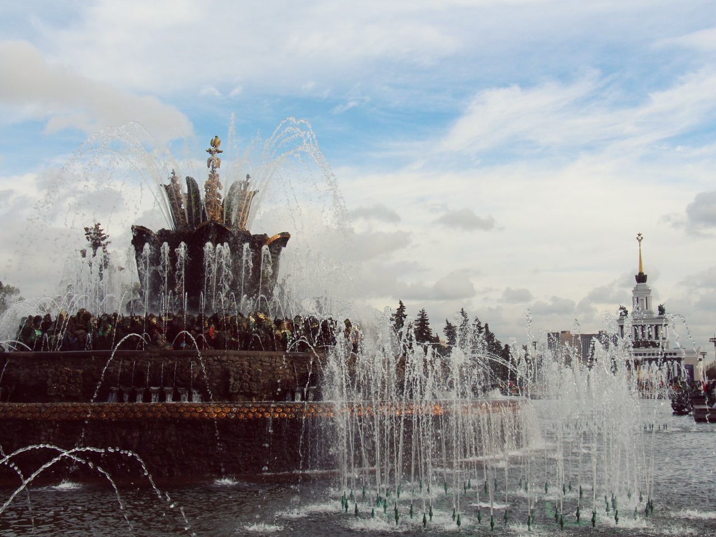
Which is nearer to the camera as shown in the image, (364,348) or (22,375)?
(22,375)

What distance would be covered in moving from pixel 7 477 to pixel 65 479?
3.14 ft

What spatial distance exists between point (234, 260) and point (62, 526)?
11.9m

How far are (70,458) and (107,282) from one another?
14651mm

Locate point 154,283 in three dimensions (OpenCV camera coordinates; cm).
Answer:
(-582, 44, 2058)

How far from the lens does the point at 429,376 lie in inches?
575

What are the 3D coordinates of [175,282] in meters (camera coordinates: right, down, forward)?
(-5.16, 0.40, 20.36)

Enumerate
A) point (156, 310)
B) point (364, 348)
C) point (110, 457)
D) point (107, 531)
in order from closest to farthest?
point (107, 531), point (110, 457), point (364, 348), point (156, 310)

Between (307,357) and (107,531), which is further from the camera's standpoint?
(307,357)

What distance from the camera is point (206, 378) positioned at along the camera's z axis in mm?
14367

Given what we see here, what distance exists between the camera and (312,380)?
50.1 feet

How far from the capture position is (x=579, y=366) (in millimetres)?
29844

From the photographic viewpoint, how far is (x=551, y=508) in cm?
1041

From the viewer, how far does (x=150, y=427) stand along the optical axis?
12.3 m

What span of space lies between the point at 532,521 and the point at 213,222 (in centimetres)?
1306

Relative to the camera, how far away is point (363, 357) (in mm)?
16359

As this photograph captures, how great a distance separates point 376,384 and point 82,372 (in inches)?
252

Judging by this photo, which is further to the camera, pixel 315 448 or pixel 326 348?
pixel 326 348

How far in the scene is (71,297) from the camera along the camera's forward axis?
951 inches

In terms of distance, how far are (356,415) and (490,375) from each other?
40.7 m

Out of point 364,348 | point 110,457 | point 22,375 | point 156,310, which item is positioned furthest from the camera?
point 156,310

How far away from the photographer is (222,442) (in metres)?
12.5

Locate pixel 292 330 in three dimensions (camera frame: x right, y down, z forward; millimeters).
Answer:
(-1583, 1489, 17312)
